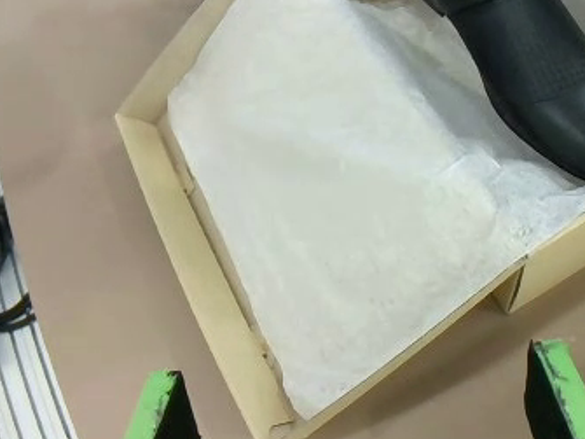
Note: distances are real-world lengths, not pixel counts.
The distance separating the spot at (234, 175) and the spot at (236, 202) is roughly 2.2cm.
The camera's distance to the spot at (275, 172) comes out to 48.4cm.
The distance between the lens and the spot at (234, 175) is 51.8cm.
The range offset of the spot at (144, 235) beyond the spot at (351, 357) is 12.6cm.
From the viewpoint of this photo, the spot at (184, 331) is 50.4cm away.
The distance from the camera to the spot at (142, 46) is 66.3cm.
